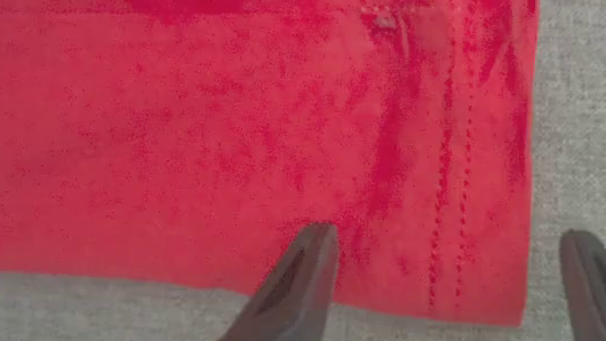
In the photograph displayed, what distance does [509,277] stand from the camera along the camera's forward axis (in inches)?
4.21

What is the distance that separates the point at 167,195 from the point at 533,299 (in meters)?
0.081

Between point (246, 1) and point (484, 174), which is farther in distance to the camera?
point (246, 1)

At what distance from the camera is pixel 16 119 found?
0.467 feet

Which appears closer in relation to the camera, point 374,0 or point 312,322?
point 312,322

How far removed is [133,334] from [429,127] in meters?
0.080

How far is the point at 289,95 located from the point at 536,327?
7.1 centimetres

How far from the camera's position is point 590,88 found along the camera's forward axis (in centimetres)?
11.1

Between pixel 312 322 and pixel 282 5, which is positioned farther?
pixel 282 5

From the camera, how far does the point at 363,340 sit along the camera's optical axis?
0.120m

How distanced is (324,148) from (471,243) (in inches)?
1.44

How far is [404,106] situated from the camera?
0.116m

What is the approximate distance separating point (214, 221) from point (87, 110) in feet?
0.127

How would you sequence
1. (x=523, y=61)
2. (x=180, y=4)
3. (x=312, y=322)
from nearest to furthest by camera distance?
(x=312, y=322)
(x=523, y=61)
(x=180, y=4)

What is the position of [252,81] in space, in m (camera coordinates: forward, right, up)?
(0.127, -0.010, 0.019)

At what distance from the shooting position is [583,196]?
0.109m

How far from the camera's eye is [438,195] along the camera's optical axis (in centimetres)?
11.0

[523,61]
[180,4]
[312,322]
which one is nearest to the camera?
[312,322]

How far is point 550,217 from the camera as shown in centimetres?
11.0

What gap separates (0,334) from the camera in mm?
144

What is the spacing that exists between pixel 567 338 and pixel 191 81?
0.318 feet

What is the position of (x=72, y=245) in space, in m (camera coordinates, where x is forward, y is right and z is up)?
(0.136, -0.049, -0.017)

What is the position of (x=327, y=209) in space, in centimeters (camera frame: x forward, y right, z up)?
(12.0, 0.6, -0.8)
